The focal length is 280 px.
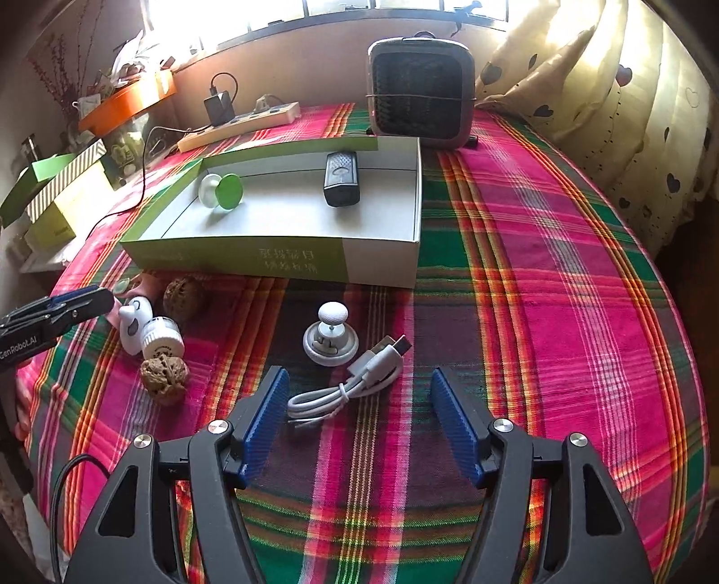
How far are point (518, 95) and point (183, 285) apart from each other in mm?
564

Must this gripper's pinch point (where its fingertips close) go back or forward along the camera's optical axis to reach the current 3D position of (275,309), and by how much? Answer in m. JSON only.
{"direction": "forward", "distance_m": 0.028}

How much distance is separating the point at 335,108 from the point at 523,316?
1.607 feet

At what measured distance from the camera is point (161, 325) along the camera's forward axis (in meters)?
0.128

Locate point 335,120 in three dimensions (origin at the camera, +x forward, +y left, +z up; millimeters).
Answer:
(375, 36, 290)

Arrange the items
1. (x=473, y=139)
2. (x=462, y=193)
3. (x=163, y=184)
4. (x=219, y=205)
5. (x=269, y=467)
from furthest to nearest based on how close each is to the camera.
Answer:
(x=163, y=184)
(x=473, y=139)
(x=219, y=205)
(x=462, y=193)
(x=269, y=467)

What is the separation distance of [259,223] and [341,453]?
0.179m

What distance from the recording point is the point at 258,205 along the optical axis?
225 millimetres

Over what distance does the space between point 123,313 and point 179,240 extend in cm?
6.5

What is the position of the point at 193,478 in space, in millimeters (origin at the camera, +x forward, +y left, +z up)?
(51, 42, -45)

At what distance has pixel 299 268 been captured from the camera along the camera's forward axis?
0.160 m

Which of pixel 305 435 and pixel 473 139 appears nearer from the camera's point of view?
pixel 305 435

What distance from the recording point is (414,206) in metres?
0.200

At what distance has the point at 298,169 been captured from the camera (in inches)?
10.00

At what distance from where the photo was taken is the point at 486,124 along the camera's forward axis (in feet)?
1.151

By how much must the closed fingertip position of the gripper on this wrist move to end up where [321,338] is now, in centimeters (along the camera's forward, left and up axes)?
(-0.7, 1.7, 2.0)

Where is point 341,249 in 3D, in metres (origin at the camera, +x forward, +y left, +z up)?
(0.141, 0.008, 0.027)

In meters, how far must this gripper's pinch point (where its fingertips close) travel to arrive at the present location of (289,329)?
0.048

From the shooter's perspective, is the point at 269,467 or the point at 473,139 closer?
the point at 269,467

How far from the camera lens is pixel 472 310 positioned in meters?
0.145

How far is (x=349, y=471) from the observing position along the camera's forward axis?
10.2 cm

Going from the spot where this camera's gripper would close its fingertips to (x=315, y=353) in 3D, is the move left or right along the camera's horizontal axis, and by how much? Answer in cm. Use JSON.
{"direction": "left", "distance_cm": 2.0}

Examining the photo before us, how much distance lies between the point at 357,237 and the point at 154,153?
68.2cm

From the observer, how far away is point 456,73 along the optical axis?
189 millimetres

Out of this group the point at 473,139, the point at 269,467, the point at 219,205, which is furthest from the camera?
the point at 473,139

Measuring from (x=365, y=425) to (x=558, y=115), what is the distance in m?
0.623

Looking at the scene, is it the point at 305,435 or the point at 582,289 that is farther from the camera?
the point at 582,289
